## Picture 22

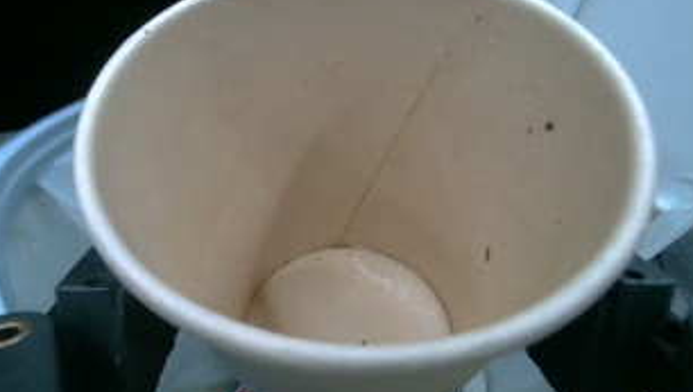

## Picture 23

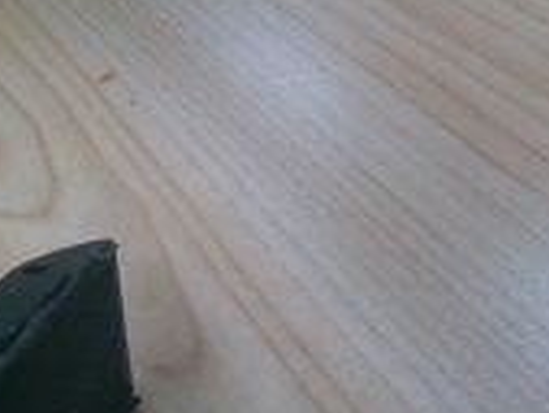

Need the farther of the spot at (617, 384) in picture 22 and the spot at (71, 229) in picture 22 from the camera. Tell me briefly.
I think the spot at (71, 229) in picture 22.
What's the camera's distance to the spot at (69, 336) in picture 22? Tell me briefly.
Depth: 6.6 cm.
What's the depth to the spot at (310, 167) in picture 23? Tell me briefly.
The spot at (310, 167) in picture 23 sits about 11.5 cm away.
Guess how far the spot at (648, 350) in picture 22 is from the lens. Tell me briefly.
Estimated at 7.4 cm.
